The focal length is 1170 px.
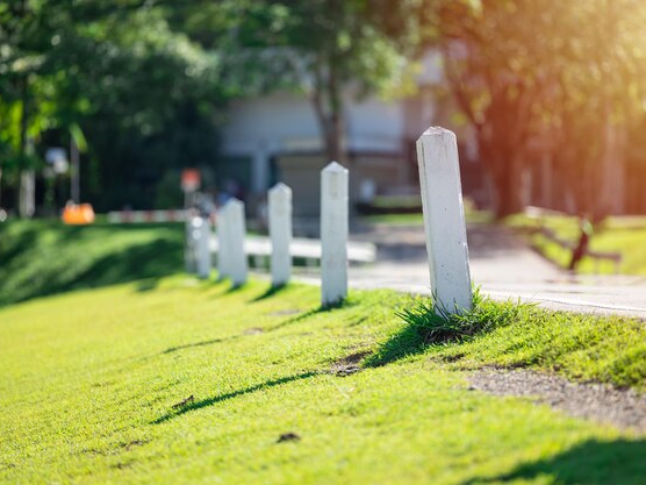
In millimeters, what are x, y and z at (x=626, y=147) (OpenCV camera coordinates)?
(17382, -5451, 67007)

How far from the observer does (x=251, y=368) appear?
9096mm

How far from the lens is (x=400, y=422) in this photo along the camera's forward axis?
6.51 m

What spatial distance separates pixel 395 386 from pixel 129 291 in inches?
674

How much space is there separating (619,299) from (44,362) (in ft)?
20.4

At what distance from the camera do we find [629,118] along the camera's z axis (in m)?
37.3

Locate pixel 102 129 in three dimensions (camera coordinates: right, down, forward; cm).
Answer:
(-1137, -582, 6016)

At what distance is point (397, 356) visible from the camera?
843 centimetres

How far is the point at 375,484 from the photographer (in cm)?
561

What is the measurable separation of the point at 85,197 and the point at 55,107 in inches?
1152

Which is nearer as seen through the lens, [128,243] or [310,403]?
[310,403]

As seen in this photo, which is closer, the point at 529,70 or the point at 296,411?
the point at 296,411

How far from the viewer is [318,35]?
1351 inches

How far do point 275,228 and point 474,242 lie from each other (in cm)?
2043

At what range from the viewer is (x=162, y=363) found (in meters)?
10.4

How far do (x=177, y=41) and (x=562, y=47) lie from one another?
44.9ft

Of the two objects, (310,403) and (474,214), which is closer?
(310,403)

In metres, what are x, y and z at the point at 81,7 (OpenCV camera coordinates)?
(-5.86, -5.71, 28.34)

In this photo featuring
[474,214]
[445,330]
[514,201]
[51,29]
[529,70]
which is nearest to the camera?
[445,330]

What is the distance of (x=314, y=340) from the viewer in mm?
9836

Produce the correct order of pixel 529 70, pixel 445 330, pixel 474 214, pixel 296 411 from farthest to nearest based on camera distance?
pixel 474 214
pixel 529 70
pixel 445 330
pixel 296 411

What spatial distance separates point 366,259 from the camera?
980 inches

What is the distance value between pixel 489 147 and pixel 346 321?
34.8m
